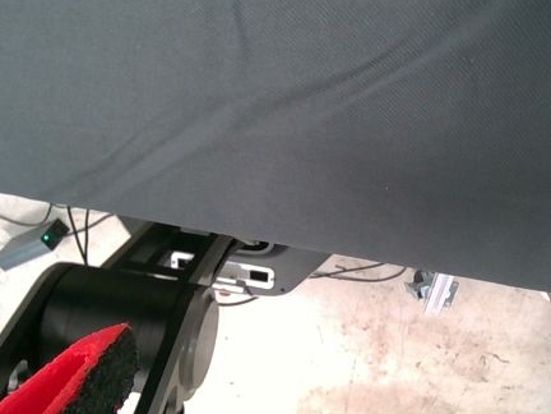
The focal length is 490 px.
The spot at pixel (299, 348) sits 1.464 m from the camera.
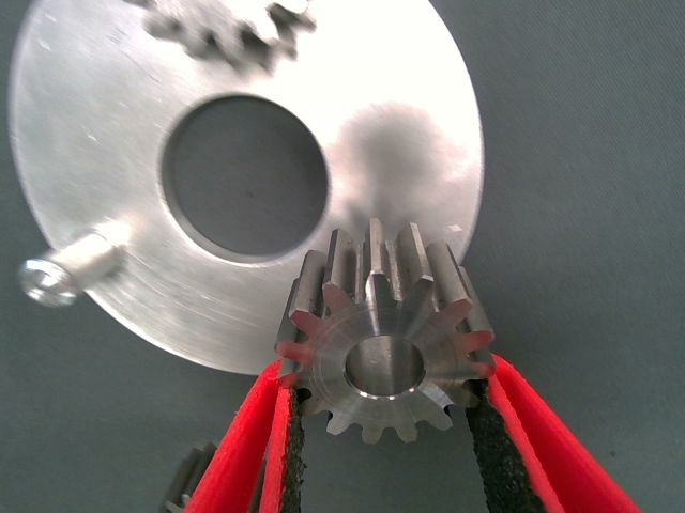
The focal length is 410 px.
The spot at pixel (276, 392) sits 0.081 m from the camera.
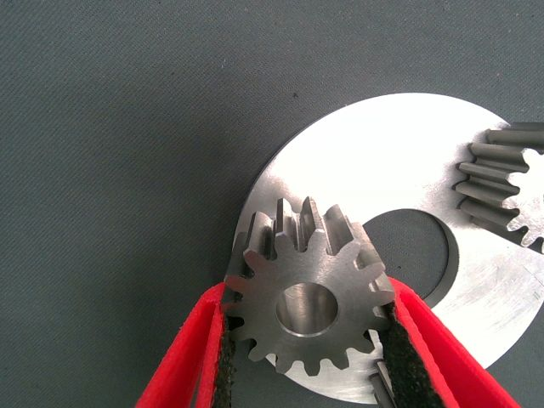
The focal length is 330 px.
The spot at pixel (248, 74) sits 0.119 m from the camera.
